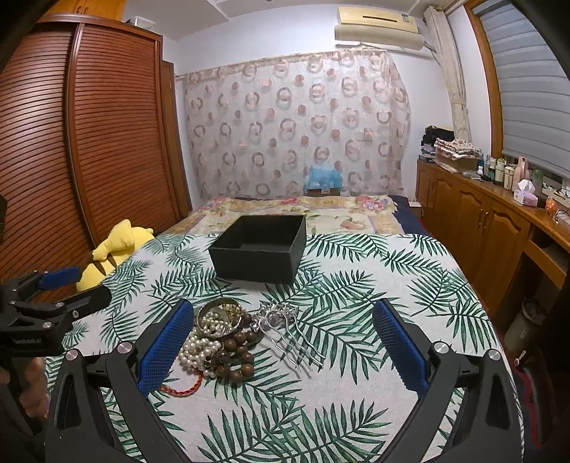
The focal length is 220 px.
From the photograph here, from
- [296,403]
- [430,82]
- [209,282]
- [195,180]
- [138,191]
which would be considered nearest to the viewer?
[296,403]

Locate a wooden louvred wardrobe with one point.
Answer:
[89,142]

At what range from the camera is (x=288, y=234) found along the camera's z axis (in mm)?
405

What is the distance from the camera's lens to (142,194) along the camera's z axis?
1.077 metres

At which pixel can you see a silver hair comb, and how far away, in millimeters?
[278, 309], 269 millimeters

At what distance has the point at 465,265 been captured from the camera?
113.2 cm

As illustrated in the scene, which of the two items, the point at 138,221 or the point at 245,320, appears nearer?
the point at 245,320

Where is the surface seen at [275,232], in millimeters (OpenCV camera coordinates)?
(-14, -15, 410)

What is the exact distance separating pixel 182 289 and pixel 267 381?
211 millimetres

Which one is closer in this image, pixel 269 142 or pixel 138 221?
pixel 138 221

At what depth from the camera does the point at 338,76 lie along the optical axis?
1.620 m

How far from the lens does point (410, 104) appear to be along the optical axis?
1.590 m

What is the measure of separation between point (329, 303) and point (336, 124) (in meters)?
2.044

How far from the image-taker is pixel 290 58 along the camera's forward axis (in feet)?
5.244

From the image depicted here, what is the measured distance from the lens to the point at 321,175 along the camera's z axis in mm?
2050

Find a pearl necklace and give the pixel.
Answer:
(199,347)

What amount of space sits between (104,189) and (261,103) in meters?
1.669

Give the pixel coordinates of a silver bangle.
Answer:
(219, 318)

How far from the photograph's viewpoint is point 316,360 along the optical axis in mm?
197

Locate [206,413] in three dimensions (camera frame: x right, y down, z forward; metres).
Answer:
(-0.073, 0.164, 0.150)

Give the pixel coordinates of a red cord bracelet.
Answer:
[183, 388]

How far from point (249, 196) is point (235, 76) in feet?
4.394

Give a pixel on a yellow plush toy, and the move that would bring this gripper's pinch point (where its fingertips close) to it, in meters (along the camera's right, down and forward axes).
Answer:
[114,253], offset (-0.620, 0.010, 0.497)
